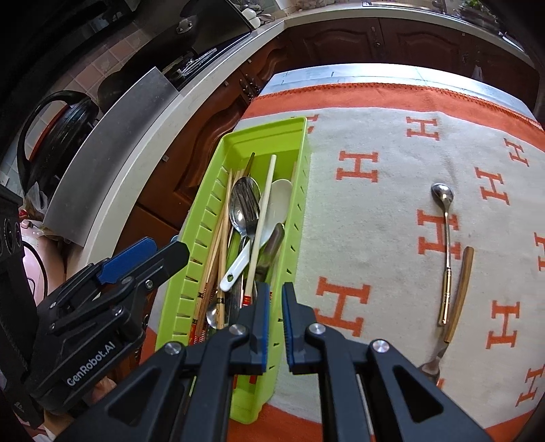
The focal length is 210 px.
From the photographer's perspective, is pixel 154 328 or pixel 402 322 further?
pixel 154 328

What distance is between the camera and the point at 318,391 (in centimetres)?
13.2

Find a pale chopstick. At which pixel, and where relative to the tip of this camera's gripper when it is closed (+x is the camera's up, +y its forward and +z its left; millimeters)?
[262,218], offset (51, 64, 11)

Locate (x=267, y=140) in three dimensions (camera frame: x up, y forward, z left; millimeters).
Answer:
(119, 244, 8)

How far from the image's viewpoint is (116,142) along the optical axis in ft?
0.82

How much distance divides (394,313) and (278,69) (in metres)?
0.73

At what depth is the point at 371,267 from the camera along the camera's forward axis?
161 mm

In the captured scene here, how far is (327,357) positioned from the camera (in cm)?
6.1

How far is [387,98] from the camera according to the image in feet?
0.75

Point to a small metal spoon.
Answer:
(446, 238)

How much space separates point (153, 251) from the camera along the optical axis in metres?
0.16

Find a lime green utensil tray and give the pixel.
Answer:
[273, 133]

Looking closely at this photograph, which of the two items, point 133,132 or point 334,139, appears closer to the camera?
point 334,139

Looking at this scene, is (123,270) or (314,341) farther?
(123,270)

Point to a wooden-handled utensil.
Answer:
(460, 292)

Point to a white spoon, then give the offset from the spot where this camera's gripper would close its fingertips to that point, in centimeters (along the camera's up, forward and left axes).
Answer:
(281, 197), offset (7.2, 7.0, -0.7)

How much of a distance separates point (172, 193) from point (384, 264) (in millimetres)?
345

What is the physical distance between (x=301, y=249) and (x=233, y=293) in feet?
0.25

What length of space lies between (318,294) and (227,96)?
448 millimetres

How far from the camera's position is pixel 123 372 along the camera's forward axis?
25.8cm

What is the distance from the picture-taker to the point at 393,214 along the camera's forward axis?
170mm

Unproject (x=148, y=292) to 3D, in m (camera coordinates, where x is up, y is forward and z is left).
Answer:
(-0.032, 0.096, 0.068)
